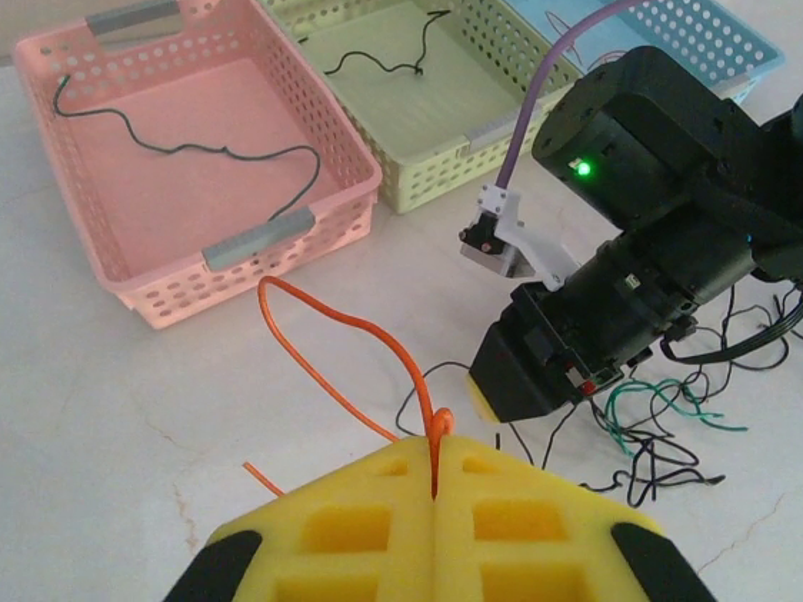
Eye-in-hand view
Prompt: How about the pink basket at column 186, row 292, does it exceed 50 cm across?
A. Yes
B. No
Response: B

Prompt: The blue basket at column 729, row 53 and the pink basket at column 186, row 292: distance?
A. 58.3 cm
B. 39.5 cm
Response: A

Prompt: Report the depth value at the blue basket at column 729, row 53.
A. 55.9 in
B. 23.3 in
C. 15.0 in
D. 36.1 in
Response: B

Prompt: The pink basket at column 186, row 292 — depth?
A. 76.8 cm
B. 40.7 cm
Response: B

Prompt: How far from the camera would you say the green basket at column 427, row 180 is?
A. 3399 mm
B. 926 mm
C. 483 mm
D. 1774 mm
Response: C

